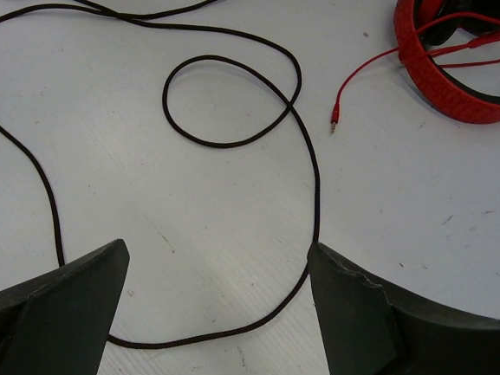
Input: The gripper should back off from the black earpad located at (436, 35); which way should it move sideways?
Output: Left
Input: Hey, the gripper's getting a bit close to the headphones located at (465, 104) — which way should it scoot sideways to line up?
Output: Right
